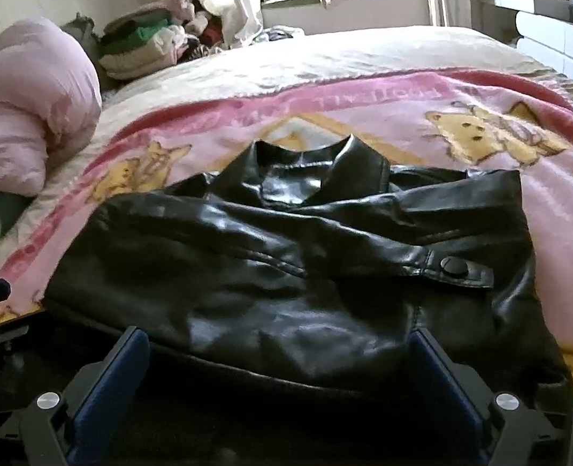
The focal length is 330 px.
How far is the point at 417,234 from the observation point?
0.226 meters

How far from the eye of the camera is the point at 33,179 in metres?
0.631

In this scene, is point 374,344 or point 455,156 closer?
point 374,344

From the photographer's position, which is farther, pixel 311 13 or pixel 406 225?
pixel 311 13

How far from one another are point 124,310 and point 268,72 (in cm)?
88.6

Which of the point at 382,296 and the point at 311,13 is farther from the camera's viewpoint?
the point at 311,13

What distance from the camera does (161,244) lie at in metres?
0.271

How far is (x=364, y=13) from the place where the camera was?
217.7 cm

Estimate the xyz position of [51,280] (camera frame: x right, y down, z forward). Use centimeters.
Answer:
(-23.2, 4.6, 26.2)

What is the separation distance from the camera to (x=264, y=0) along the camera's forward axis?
7.476 ft

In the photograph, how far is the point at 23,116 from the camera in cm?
58.0

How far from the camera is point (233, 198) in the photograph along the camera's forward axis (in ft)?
1.091

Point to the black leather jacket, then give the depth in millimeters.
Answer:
(297, 286), 221 millimeters

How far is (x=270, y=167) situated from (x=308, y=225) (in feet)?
0.474

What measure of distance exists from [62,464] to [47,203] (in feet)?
2.470

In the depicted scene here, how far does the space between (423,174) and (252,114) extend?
39.3cm

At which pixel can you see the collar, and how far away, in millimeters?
[313,168], 373 millimeters

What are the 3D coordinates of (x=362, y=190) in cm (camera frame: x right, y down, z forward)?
(7.0, -3.9, 29.6)

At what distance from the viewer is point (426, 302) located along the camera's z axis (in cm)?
16.2
